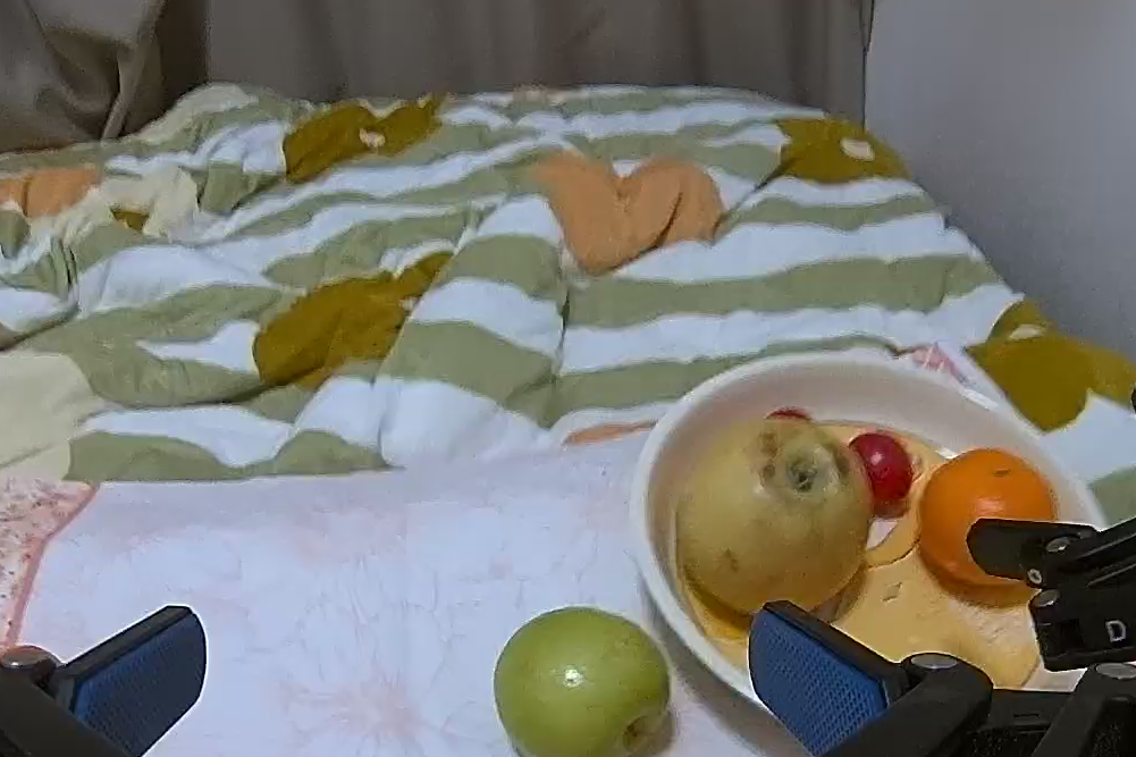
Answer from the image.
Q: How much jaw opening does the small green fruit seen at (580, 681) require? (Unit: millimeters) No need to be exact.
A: approximately 53 mm
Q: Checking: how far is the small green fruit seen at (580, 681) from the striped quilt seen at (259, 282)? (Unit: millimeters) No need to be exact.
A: approximately 674 mm
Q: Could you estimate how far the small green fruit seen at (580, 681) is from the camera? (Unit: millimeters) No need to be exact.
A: approximately 242 mm
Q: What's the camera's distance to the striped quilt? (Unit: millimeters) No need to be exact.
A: approximately 828 mm
